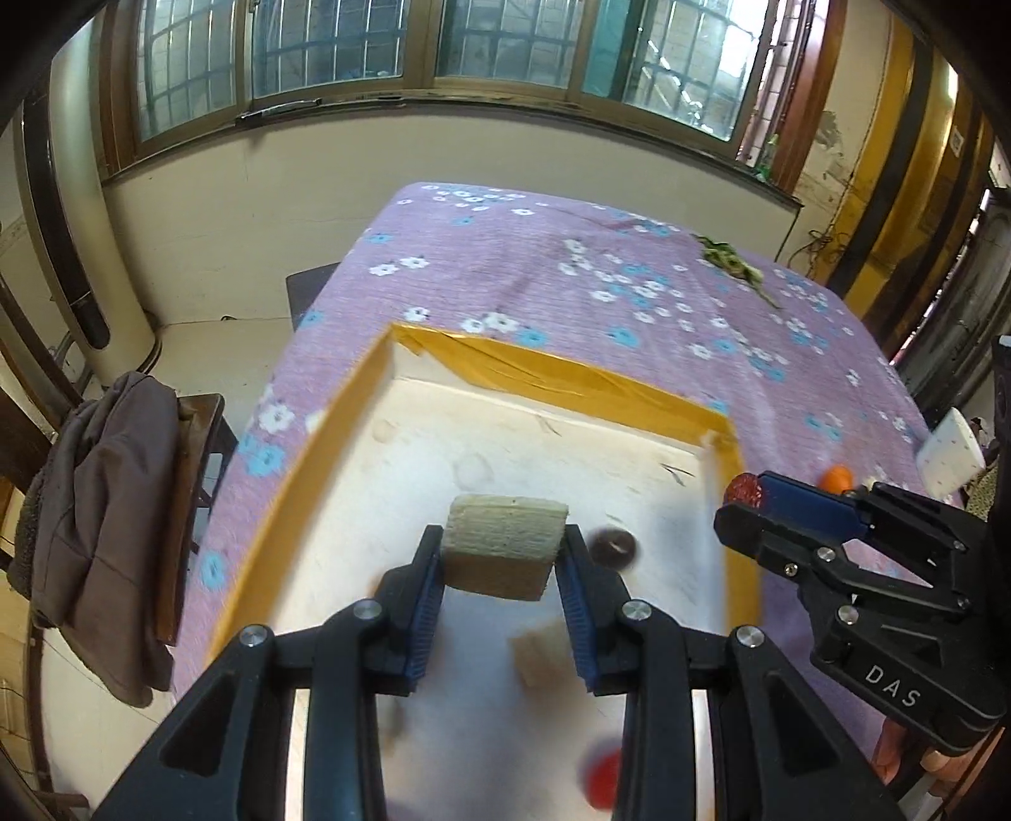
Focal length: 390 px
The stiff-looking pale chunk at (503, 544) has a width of 31 mm.
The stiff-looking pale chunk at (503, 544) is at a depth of 100 mm.
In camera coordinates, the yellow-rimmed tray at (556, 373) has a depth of 229 mm.
